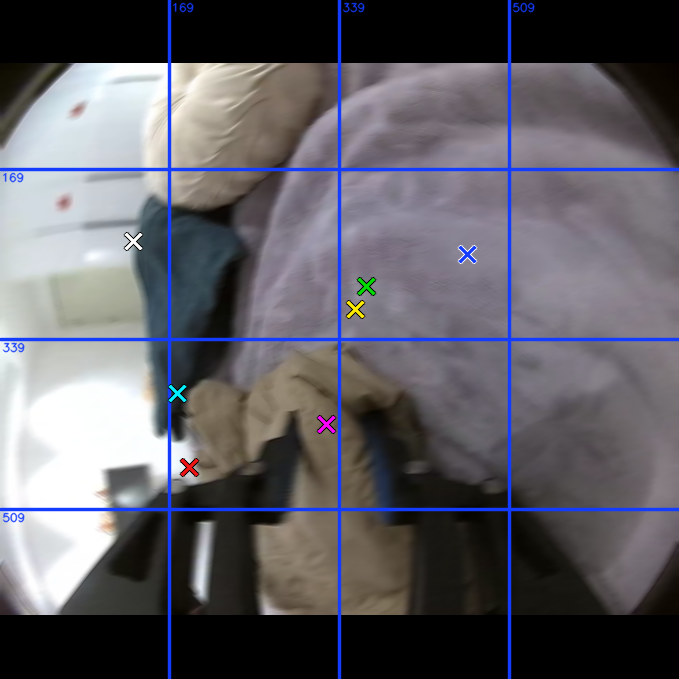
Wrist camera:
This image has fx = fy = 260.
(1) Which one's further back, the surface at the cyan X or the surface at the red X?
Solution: the surface at the red X
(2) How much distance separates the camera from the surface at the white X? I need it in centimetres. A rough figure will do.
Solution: 143 centimetres
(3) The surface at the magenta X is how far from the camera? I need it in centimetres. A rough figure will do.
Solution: 11 centimetres
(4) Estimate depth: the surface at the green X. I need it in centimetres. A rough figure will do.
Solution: 13 centimetres
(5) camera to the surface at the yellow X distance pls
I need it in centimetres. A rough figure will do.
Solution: 14 centimetres
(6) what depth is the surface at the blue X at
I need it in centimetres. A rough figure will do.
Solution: 9 centimetres
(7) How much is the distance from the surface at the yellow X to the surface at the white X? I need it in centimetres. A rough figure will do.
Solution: 217 centimetres
